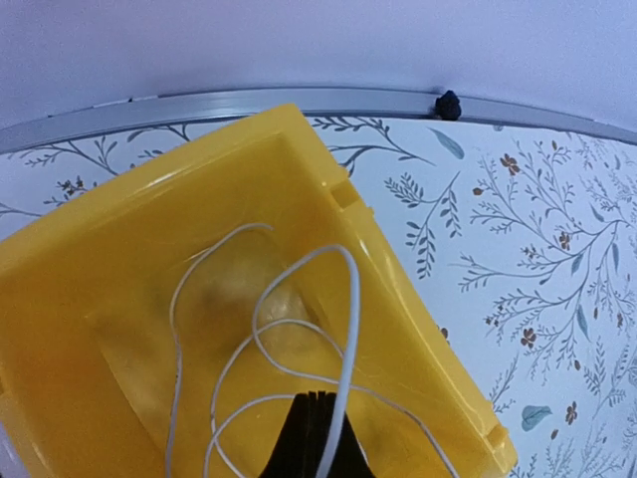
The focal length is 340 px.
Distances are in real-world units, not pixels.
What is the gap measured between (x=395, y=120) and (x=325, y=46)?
6.5cm

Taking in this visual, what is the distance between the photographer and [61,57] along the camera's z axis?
13.6 centimetres

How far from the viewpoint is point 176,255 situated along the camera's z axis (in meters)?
0.13

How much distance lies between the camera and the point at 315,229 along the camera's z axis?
10.6cm

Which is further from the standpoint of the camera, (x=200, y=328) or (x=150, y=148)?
(x=150, y=148)

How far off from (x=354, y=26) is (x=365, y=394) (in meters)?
0.20

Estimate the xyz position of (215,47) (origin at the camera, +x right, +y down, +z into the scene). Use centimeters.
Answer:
(-5.8, -10.8, 17.0)

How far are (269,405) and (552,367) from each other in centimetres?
19.0

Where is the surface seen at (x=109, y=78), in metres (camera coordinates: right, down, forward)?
(-0.126, -0.096, 0.167)

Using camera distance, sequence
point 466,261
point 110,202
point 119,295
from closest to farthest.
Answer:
1. point 110,202
2. point 119,295
3. point 466,261

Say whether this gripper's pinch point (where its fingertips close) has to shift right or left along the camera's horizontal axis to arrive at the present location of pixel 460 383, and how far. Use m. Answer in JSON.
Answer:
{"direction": "right", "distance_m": 0.041}

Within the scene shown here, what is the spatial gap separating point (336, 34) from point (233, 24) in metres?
0.06

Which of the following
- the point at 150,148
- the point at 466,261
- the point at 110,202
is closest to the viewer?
the point at 110,202

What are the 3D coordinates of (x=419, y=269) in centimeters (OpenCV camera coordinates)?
(5.7, 1.9, 17.9)

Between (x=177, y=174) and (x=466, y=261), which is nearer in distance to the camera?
(x=177, y=174)

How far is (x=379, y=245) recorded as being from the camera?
0.09 m

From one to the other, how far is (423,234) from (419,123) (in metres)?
0.08

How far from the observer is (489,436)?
0.261 ft

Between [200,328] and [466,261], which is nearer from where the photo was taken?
[200,328]

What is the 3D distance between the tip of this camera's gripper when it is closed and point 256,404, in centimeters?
5.6

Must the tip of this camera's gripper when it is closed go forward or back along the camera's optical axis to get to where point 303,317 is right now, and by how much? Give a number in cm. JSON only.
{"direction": "forward", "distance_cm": 6.0}

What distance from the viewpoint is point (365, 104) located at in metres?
0.22

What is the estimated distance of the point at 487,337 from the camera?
17.7 centimetres

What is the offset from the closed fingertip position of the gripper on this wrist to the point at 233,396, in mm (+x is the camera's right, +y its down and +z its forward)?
(-37, 20, 42)

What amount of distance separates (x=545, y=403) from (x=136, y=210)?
9.97 inches

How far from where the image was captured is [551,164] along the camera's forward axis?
23.8 cm

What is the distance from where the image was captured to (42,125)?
167 millimetres
